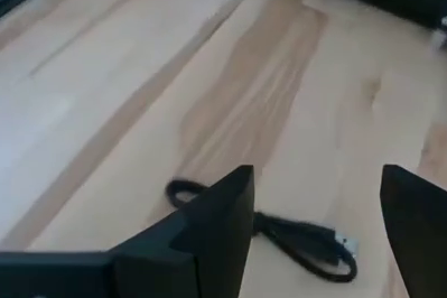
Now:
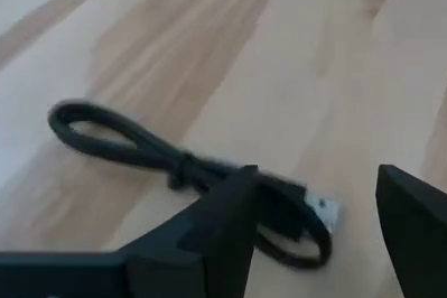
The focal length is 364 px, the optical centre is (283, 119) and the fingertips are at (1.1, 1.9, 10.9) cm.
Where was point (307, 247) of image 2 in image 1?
[343, 269]
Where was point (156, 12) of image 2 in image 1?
[219, 99]
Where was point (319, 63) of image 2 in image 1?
[336, 140]
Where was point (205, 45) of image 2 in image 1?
[258, 127]
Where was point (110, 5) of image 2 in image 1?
[186, 93]
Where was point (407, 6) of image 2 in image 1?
[393, 94]
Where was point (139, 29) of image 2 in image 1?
[210, 114]
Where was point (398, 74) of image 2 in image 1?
[389, 147]
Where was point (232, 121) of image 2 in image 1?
[283, 185]
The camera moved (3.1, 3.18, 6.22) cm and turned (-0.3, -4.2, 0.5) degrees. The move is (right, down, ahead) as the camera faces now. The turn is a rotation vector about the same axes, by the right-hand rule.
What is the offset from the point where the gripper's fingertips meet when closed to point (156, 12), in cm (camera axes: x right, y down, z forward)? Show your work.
Match in image 1: (219, 99)
Lens distortion: small
With the camera's turn undone = (219, 99) rotated by (0.3, 4.2, -0.5) degrees = (246, 98)
Shift in x = 246 − 156 = 90 px
Pixels from centre = 246 − 283 = -37 px
Depth = (focal length × move right − pixels from centre × move ahead) / shift = (364 × 3.1 − (-37) × 6.22) / 90 = (1128.4 − (-230.14)) / 90 = 1358.54 / 90 = 15.1 cm
Right of the camera = (x − centre x) × depth / focal length = (156 − 283) × 15.1 / 364 = -5.3 cm
Down from the camera = (y − centre y) × depth / focal length = (12 − 119) × 15.1 / 364 = -4.4 cm
From the fingertips = (right, down, depth) − fingertips = (-5.3, -4.4, 15.1) − (1.1, 1.9, 10.9) = (-6.4, -6.3, 4.2) cm
Between the fingers? no
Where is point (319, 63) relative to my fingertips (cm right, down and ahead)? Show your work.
Match in image 1: (336, 140)
Lens distortion: small
With the camera's turn undone = (336, 140) rotated by (0.3, 4.2, -0.5) degrees = (364, 138)
Shift in y = 138 − 63 = 75 px
Pixels from centre = 138 − 119 = 19 px
Depth = (focal length × move down − pixels from centre × move ahead) / shift = (364 × 3.18 − 19 × 6.22) / 75 = (1157.52 − 118.18) / 75 = 1039.34 / 75 = 13.9 cm
Right of the camera = (x − centre x) × depth / focal length = (319 − 283) × 13.9 / 364 = 1.4 cm
Down from the camera = (y − centre y) × depth / focal length = (63 − 119) × 13.9 / 364 = -2.1 cm
From the fingertips = (right, down, depth) − fingertips = (1.4, -2.1, 13.9) − (1.1, 1.9, 10.9) = (0.3, -4.0, 3.0) cm
Between the fingers? no
